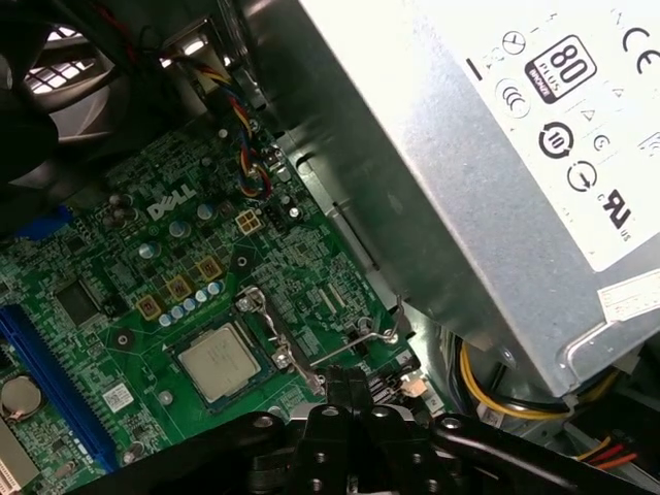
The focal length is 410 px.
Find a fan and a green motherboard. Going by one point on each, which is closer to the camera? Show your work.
Fan: at (80, 133), depth ≈ 15.2 cm
Green motherboard: at (129, 293), depth ≈ 21.3 cm
Depths: 15.2 < 21.3
Closer: fan
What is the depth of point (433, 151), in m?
0.074
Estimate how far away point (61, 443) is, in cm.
21.3
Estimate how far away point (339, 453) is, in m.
0.087
